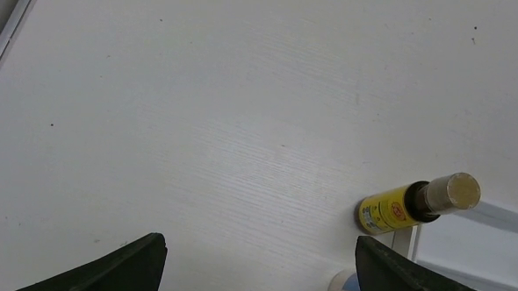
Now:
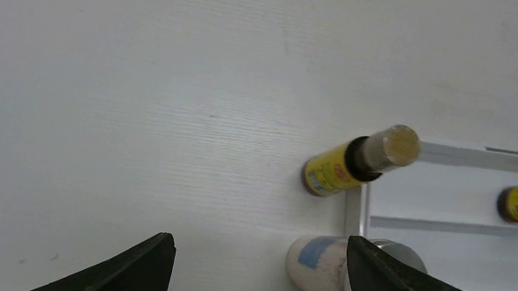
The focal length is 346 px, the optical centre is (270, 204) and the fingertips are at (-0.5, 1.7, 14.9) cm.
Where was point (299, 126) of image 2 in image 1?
[359, 167]
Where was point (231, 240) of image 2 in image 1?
[279, 260]
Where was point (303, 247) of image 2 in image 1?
[347, 278]
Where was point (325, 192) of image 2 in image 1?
[376, 230]
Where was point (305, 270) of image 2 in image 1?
out of view
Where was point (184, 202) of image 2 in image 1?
[243, 218]
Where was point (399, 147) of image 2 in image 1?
[461, 192]
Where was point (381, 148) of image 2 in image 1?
[444, 189]
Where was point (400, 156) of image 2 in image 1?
[461, 200]
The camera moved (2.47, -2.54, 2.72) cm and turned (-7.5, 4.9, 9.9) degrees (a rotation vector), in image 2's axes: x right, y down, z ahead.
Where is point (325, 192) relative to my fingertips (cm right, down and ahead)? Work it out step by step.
Match in image 1: (376, 230)
Lens distortion: small
Without the rotation = (376, 230) rotated by (7.5, -4.9, -9.9) degrees = (344, 169)
Shift in y = 169 - 192 = -23 px
Pixels from centre = 169 - 204 = -35 px
Depth = (focal length · move down - pixels from centre · move ahead) / shift = (346 · (-2.54) - (-35) · 2.72) / (-23) = (-878.84 - (-95.2)) / (-23) = -783.64 / (-23) = 34.1 cm
Right of the camera = (x - centre x) · depth / focal length = (325 - 270) · 34.1 / 346 = 5.4 cm
Down from the camera = (y - centre y) · depth / focal length = (192 - 204) · 34.1 / 346 = -1.2 cm
Offset = (right, down, depth) - fingertips = (5.4, -1.2, 34.1) - (-0.5, 1.7, 14.9) = (5.9, -2.9, 19.2) cm
Would closing now pinch that exact spot? no
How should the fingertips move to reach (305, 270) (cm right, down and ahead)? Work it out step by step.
Match in image 1: out of view, so can't triangulate
Depth ≈ 29.5 cm
Right of the camera = (x - centre x) · depth / focal length = (305 - 270) · 29.5 / 346 = 3.0 cm
Down from the camera = (y - centre y) · depth / focal length = (270 - 204) · 29.5 / 346 = 5.6 cm
Offset = (right, down, depth) - fingertips = (3.0, 5.6, 29.5) - (-0.5, 1.7, 14.9) = (3.5, 3.9, 14.6) cm
Would closing now pinch that exact spot? no
